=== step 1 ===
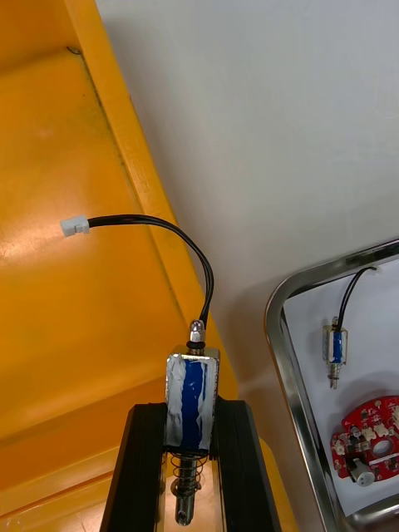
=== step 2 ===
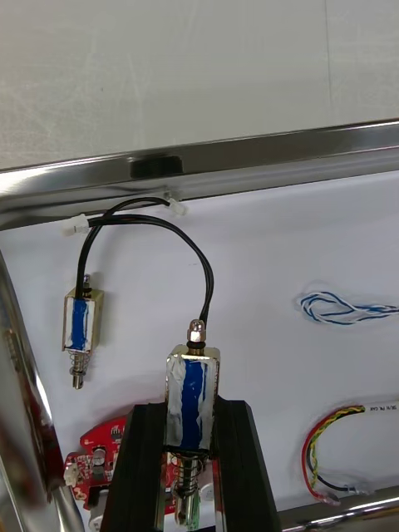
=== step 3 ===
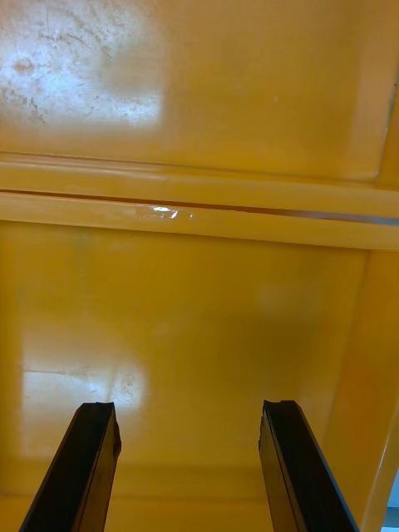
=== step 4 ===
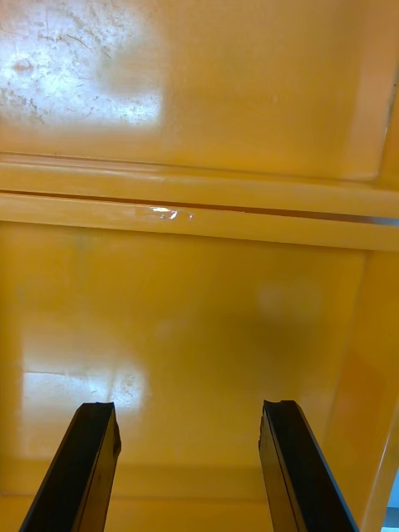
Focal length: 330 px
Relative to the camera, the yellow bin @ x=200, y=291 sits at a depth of 26 cm.
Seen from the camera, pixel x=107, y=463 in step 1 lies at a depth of 21 cm.
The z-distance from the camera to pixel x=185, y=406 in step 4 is 28 cm.
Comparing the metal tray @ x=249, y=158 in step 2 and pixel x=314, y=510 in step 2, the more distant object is pixel x=314, y=510 in step 2.
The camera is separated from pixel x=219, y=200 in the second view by 17 cm.
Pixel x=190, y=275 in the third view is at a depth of 25 cm.
